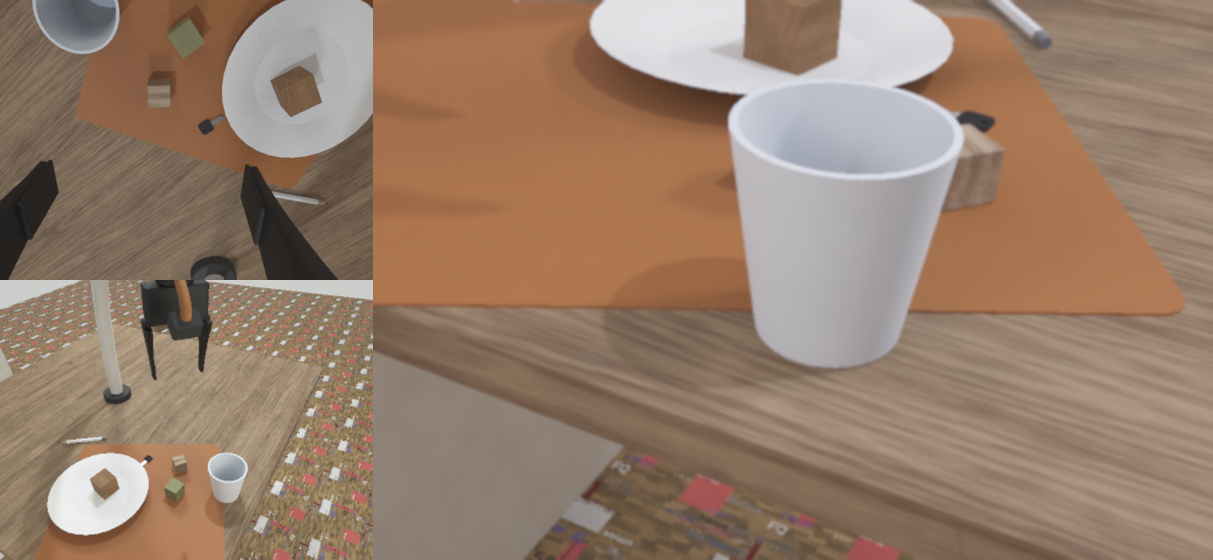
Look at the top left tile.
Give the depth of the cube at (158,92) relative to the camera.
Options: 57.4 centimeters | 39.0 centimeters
39.0 centimeters
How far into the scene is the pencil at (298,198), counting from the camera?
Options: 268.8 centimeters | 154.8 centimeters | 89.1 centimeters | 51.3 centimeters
51.3 centimeters
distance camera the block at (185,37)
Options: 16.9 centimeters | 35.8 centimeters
35.8 centimeters
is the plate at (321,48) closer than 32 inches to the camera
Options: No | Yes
Yes
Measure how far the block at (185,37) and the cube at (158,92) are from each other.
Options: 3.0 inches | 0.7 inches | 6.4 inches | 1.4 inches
3.0 inches
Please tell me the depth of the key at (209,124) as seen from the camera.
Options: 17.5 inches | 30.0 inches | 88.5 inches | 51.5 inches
17.5 inches
